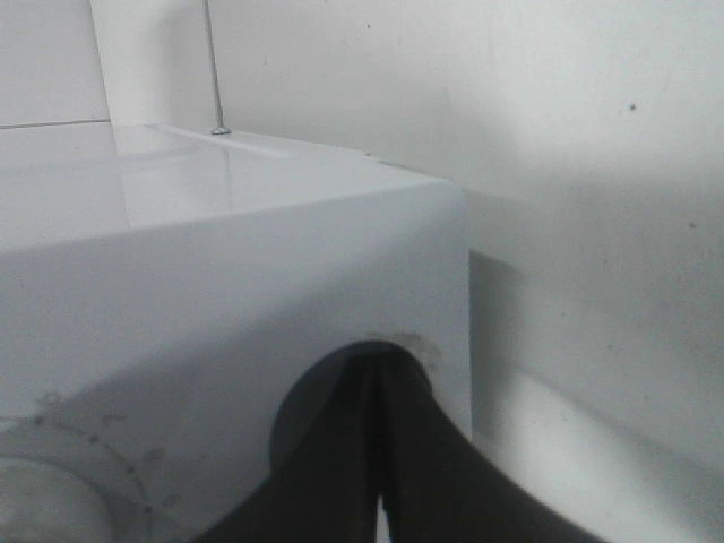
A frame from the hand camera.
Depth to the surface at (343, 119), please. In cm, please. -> Approximately 19.1 cm
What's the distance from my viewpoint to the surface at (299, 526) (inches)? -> Approximately 2.4 in
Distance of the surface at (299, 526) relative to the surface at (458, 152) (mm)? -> Approximately 100 mm
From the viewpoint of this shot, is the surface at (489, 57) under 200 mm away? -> Yes
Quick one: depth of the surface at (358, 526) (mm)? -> Approximately 62 mm
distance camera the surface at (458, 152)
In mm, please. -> Approximately 140 mm
